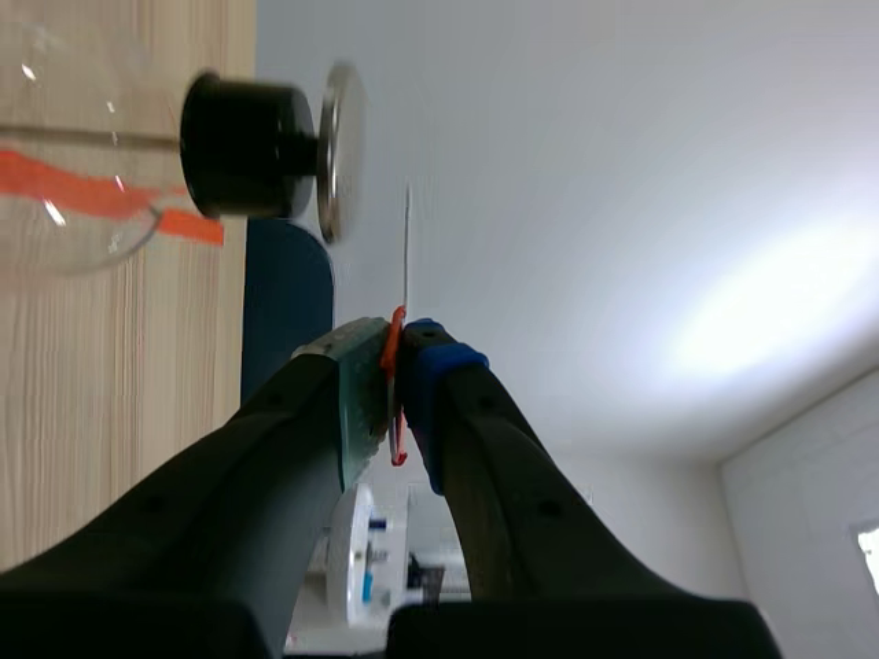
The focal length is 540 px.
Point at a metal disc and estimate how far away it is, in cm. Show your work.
Pixel: (339, 137)
Opposite edges: (335, 241), (344, 64)
Span in pixels = sqrt((344 - 335)^2 + (241 - 64)^2) = 177 px
Real span: about 4.5 cm
Depth = focal length * real span / span in pixels = 540 * 4.5 / 177 = 13.7 cm
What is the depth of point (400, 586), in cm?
243.8
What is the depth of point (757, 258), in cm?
143.1
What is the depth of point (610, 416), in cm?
229.6
